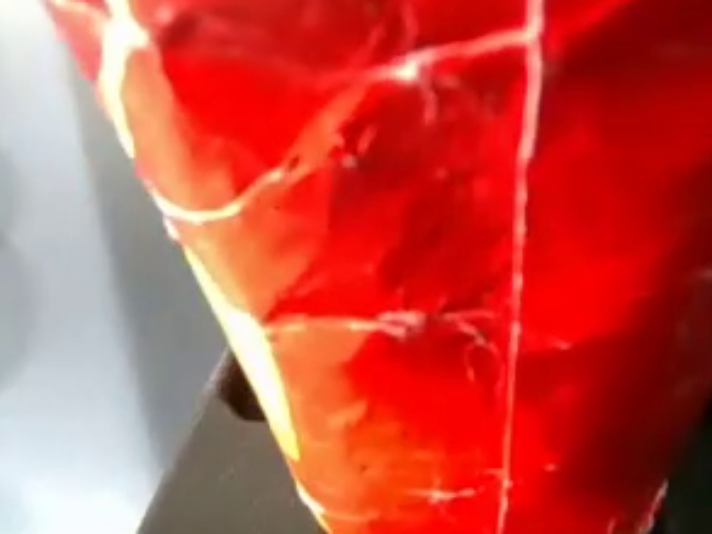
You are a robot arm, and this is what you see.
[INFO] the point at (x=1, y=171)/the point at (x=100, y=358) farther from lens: The point at (x=1, y=171).
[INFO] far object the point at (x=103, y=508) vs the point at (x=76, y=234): The point at (x=76, y=234).
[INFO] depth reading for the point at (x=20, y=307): 0.24 metres.
